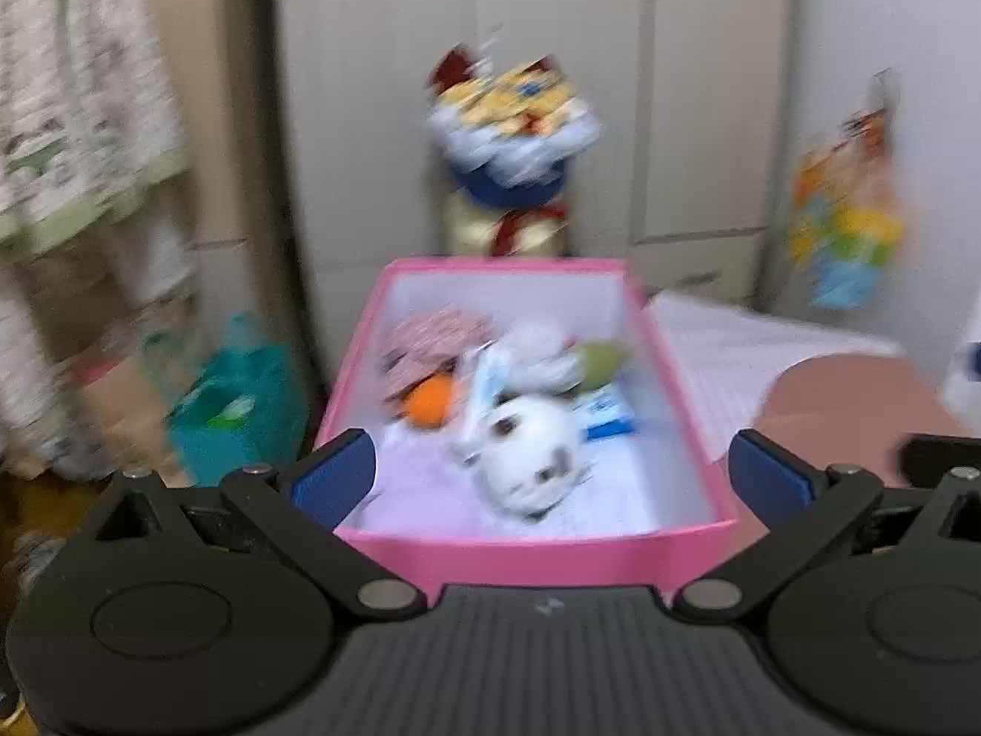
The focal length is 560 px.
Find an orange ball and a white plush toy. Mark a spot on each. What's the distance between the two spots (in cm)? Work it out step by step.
Orange ball: at (426, 404), depth ~ 41.7 cm
White plush toy: at (529, 455), depth ~ 33.6 cm
Gap in the image plane ~ 8.4 cm
Depth gap = 41.7 - 33.6 = 8.1 cm
Total distance = sqrt(gap in the image plane**2 + depth gap**2) = sqrt(8.4**2 + 8.1**2) = 11.7 cm
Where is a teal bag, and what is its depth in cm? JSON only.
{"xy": [245, 411], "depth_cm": 92.3}
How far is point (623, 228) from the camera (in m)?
1.20
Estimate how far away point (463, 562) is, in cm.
22.4
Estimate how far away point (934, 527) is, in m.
0.06
